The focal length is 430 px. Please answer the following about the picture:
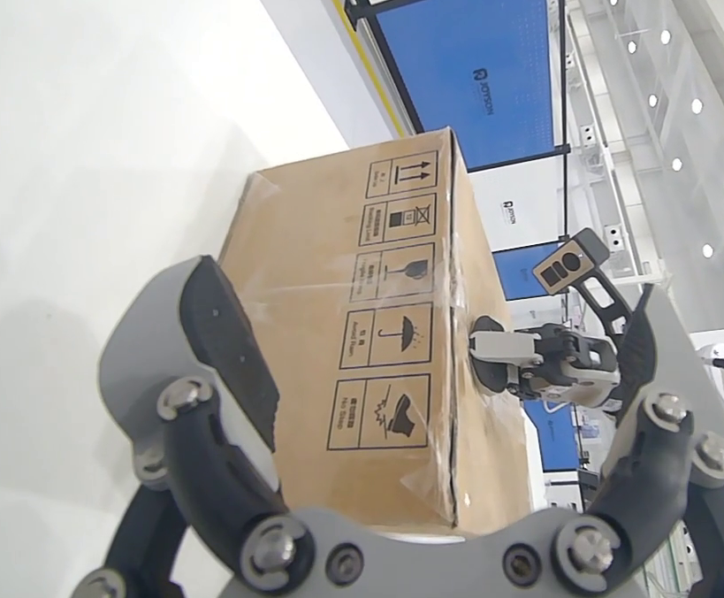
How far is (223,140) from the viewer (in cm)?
31.5

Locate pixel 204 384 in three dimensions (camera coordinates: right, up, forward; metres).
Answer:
(-0.031, -0.017, 0.090)

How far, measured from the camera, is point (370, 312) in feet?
0.741

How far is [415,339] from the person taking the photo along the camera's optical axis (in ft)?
0.685

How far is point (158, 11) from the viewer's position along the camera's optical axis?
0.883 feet

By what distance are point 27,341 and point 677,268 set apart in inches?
288.11

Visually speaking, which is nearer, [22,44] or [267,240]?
[22,44]

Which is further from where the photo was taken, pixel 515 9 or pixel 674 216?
pixel 674 216

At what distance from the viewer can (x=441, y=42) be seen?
2.260m

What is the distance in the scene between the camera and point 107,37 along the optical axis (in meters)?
0.237

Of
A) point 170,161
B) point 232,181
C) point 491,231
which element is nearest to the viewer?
point 170,161

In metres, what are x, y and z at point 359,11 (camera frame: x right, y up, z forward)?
(-0.030, 1.524, 2.133)

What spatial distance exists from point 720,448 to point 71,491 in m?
0.243

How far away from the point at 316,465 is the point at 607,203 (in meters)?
7.193

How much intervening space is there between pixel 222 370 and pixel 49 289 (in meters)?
0.155

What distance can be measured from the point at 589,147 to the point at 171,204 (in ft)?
23.145

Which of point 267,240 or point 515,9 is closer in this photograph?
point 267,240

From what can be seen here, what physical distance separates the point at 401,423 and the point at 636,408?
123 millimetres

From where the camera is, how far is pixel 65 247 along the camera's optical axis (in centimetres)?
21.3

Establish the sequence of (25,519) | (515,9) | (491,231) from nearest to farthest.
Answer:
1. (25,519)
2. (515,9)
3. (491,231)

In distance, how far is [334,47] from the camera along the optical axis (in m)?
1.984

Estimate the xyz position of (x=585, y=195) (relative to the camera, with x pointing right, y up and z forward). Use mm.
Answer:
(3456, 1593, 6026)

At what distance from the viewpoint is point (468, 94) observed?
256.5cm
